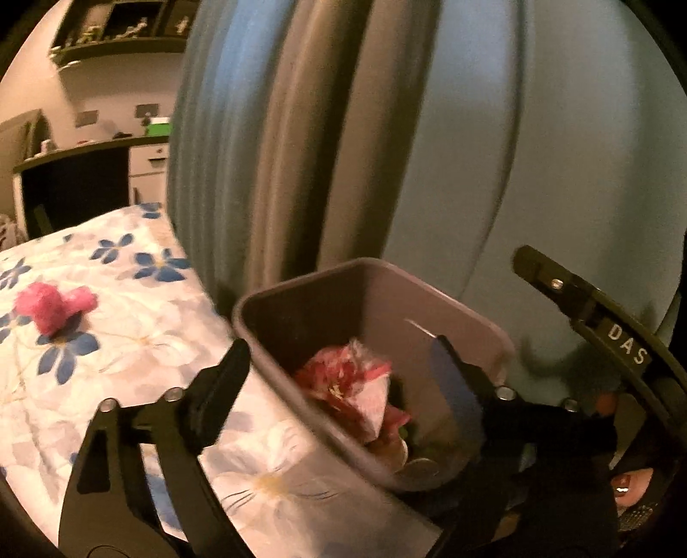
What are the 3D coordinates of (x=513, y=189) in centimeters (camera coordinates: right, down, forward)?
(18.7, -9.1, 22.7)

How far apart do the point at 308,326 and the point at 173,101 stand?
1.887m

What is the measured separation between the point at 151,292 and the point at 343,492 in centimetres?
29.9

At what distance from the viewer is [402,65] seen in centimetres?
25.4

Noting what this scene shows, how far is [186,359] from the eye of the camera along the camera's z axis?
0.200 metres

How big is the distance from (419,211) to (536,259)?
0.687 ft

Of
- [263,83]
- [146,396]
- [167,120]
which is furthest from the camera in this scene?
[167,120]

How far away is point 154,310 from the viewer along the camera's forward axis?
0.794 ft

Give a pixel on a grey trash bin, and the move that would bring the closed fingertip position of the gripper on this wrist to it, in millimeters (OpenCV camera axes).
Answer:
(449,304), offset (139, 4, 180)

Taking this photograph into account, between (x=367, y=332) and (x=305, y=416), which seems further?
(x=367, y=332)

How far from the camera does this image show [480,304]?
0.289m

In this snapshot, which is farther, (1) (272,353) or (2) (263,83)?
(2) (263,83)

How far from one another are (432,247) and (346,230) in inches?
4.69

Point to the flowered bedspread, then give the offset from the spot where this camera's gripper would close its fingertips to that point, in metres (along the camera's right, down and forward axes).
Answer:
[129,335], offset (-0.217, 0.030, 0.069)

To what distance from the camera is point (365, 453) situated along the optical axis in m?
0.130

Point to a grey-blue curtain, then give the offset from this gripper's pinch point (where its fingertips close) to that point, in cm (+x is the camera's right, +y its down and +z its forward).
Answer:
(430, 129), offset (11.1, -21.3, 14.5)

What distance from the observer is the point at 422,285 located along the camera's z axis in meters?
0.335

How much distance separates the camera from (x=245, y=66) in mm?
363

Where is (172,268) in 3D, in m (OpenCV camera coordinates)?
(-0.239, -0.007, 0.319)

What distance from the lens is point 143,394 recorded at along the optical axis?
15.4cm

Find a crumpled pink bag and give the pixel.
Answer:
(54, 307)
